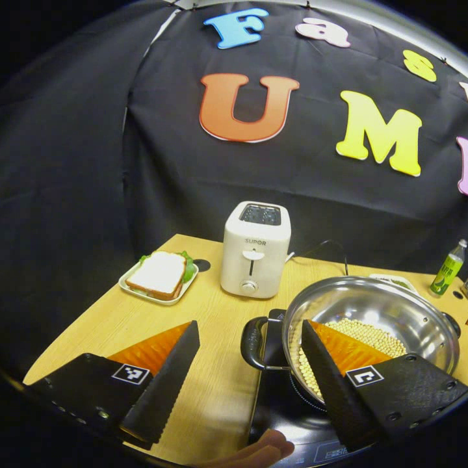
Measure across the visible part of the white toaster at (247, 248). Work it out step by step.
Physical span ~ 11.5 cm
Opposite edges: (223, 245), (287, 254)
Span in pixels = sqrt((287 - 223)**2 + (254 - 245)**2) = 65 px
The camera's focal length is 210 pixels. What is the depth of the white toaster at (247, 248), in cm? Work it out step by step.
Distance from the camera = focal length * physical span / span in pixels = 210 * 11.5 / 65 = 37.2 cm
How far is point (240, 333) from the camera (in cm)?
31.3
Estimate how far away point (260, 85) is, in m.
0.495
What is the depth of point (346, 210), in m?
0.648
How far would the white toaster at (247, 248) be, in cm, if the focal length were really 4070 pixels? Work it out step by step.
Distance from the camera = focal length * physical span / span in pixels = 4070 * 11.5 / 65 = 720.1 cm
